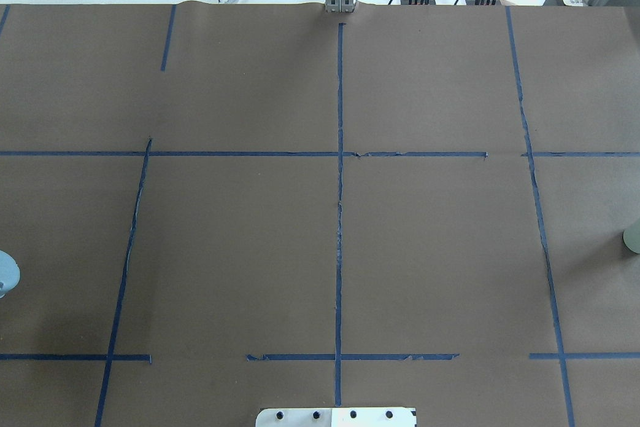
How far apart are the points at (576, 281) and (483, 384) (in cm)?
26.6
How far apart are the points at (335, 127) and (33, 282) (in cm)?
64.8
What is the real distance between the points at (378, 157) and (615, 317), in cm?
53.7
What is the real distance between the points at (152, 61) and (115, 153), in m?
0.238
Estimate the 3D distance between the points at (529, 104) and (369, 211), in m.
0.435
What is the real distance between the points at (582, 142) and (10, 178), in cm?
118.2
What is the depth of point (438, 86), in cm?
96.2
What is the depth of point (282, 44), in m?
0.992
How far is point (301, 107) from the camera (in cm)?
93.6
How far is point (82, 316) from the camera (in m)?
0.772
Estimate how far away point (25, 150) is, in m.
0.894
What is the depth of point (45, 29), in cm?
101.1
